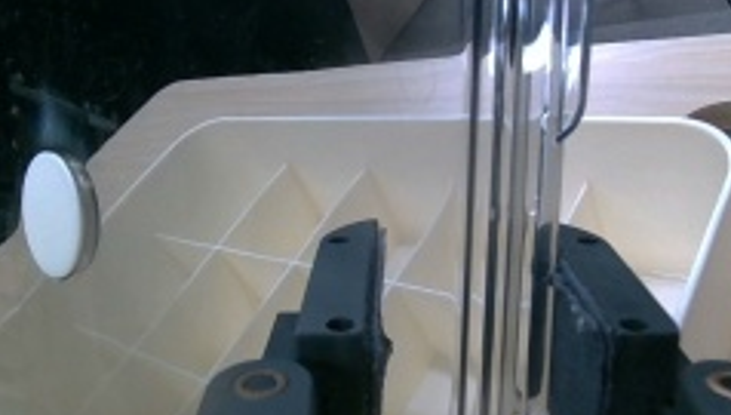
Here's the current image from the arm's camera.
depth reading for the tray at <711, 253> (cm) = 17.9
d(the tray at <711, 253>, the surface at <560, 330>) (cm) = 11.9
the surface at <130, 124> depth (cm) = 20.0
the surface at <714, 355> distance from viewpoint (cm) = 20.3
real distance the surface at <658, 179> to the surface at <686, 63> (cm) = 15.6
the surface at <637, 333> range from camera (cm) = 7.2
